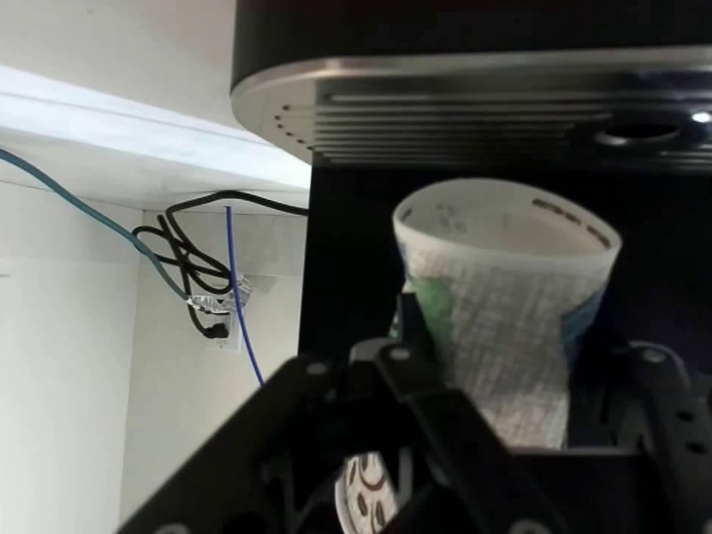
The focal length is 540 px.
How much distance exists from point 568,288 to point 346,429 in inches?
2.68

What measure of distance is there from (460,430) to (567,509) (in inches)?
0.78

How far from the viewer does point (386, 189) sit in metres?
0.258

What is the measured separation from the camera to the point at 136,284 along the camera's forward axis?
3.435 ft

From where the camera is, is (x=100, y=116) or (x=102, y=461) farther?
(x=102, y=461)

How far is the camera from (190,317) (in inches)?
36.13

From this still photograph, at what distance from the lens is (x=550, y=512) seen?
2.75 inches

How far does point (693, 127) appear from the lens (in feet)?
0.521

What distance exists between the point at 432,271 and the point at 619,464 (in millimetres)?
71

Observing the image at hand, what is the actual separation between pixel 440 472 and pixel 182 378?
995 millimetres

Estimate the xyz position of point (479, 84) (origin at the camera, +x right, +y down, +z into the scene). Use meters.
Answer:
(0.032, -0.048, 0.140)

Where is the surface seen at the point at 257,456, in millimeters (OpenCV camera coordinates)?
(-16, 32, 92)

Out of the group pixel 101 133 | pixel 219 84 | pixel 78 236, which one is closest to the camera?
pixel 219 84

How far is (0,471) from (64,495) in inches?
5.63

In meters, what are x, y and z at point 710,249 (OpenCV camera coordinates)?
(0.148, -0.007, 0.217)

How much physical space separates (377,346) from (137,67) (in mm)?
212

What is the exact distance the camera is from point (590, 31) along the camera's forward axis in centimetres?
12.3

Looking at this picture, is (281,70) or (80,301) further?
(80,301)

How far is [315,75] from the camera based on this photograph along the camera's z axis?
14.6 cm

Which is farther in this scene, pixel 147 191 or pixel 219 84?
pixel 147 191

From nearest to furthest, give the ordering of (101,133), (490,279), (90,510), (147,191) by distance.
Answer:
(490,279), (101,133), (147,191), (90,510)

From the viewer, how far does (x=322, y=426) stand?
11.4 centimetres

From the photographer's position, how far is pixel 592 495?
0.084 m
